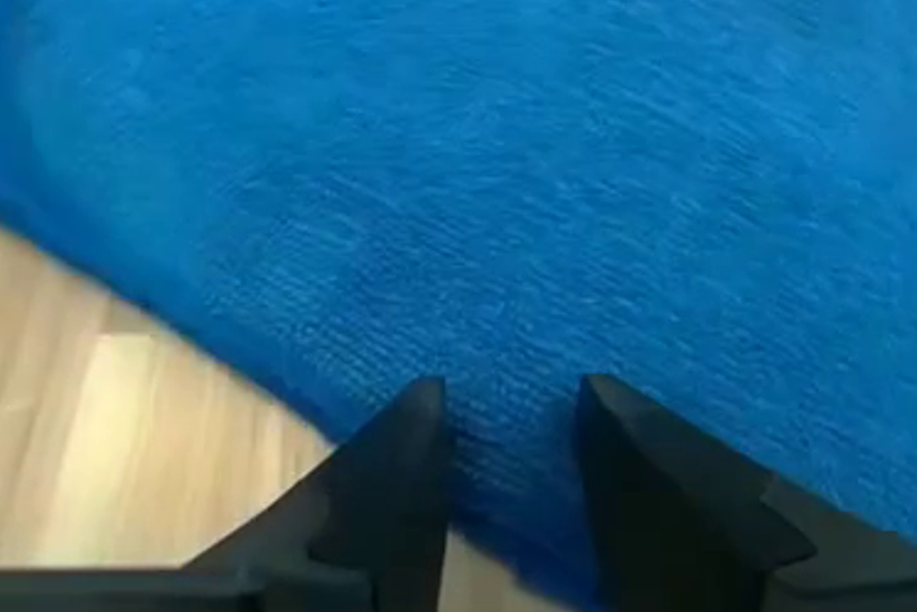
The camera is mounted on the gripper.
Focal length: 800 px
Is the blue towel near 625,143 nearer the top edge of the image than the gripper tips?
Yes.
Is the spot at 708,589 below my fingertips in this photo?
Yes.
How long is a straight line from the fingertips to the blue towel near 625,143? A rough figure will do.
About 51 mm.
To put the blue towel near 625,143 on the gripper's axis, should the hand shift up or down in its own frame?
Up.
